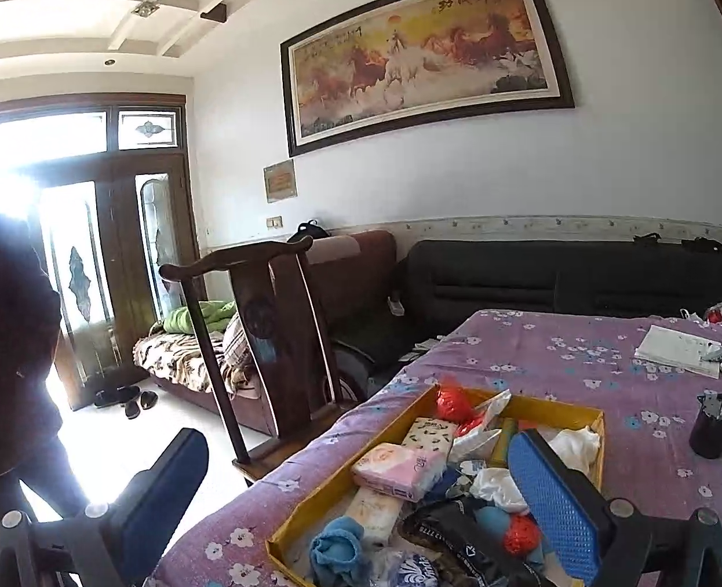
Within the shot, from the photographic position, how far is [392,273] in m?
2.02

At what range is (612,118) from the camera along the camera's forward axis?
1328 mm

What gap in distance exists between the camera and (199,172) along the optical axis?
3094 millimetres

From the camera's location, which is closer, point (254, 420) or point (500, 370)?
point (500, 370)

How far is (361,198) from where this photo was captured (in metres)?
2.24

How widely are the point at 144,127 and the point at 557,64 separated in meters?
3.27

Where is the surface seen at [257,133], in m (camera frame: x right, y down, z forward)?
(-0.823, -1.305, 2.595)

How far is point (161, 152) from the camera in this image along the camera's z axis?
2.79 metres

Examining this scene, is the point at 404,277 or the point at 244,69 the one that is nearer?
the point at 404,277

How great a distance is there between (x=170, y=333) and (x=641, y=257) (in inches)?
117.10

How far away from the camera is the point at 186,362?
1879mm

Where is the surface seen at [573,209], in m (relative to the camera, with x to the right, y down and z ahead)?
(1.093, -0.458, 1.574)

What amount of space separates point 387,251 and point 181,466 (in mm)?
1994

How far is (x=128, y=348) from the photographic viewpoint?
2552mm

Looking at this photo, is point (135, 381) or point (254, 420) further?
point (135, 381)

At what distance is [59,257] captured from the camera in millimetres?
2057

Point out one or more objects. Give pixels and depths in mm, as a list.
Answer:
- red plastic bag (450,400): 394 mm
- black packet (477,547): 192 mm
- yellow tray (298,520): 248 mm
- pink tissue pack (398,469): 286 mm

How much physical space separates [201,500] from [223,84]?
3223mm
